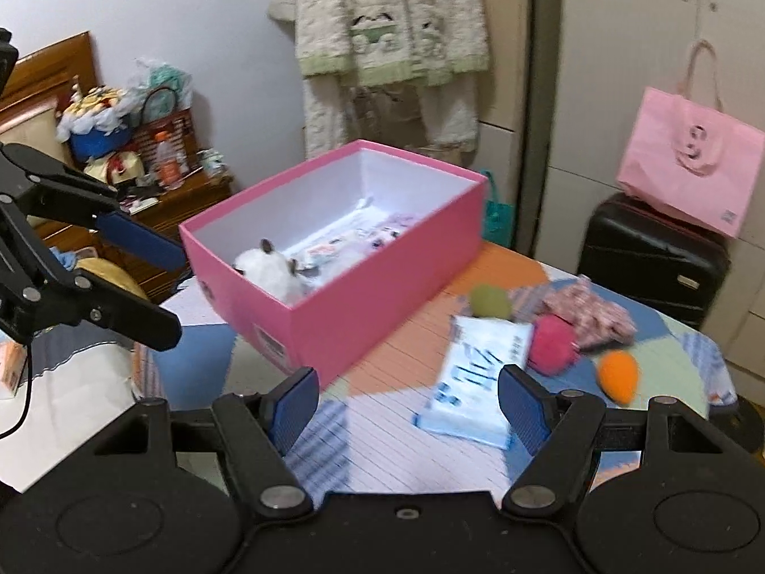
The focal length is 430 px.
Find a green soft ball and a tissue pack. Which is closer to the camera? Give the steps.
Green soft ball: at (490, 301), depth ≈ 41.7 cm
Tissue pack: at (479, 374), depth ≈ 35.4 cm
Depths: 35.4 < 41.7
Closer: tissue pack
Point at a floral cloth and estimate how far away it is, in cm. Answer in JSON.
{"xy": [587, 312], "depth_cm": 37.2}
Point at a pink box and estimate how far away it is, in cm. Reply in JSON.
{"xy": [390, 277], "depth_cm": 38.8}
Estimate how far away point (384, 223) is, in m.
0.521
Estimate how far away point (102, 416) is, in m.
0.581
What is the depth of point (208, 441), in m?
0.085
